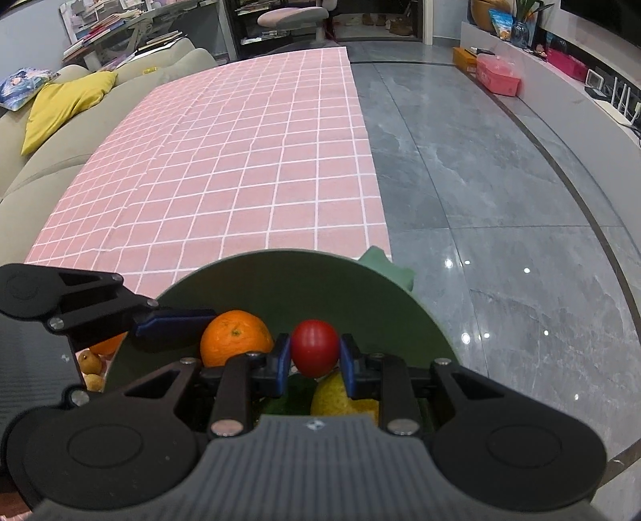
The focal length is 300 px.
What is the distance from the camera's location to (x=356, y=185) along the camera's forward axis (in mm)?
314

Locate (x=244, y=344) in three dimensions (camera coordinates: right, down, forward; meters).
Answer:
(-0.040, 0.042, 0.158)

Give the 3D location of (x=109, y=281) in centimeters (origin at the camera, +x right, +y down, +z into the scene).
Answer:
(-11.3, 0.7, 13.4)

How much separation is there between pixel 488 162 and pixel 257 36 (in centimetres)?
215.7

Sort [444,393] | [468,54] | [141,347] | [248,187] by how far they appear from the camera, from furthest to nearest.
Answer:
[468,54] > [248,187] > [141,347] > [444,393]

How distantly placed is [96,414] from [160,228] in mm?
313

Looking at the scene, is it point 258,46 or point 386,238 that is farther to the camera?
point 258,46

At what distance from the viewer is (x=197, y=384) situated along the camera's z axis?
0.084m

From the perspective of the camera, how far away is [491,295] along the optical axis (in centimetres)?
65.6

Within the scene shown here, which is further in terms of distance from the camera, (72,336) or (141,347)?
(141,347)

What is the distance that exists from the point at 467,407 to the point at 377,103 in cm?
148.4

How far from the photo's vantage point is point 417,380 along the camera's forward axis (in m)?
0.088

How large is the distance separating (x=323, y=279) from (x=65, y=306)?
5.52 inches

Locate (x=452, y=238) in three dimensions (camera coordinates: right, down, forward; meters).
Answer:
(0.374, -0.086, 0.770)

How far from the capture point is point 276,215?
11.95 inches

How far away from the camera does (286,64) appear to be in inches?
24.37

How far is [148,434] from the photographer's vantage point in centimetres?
4.7

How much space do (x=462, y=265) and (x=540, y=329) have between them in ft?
0.885

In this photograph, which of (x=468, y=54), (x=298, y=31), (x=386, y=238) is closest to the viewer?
(x=386, y=238)

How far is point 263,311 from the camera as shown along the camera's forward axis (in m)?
0.193

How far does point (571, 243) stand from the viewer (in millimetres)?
693

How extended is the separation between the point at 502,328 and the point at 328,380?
2.072ft

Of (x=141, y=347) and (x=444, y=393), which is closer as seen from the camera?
(x=444, y=393)
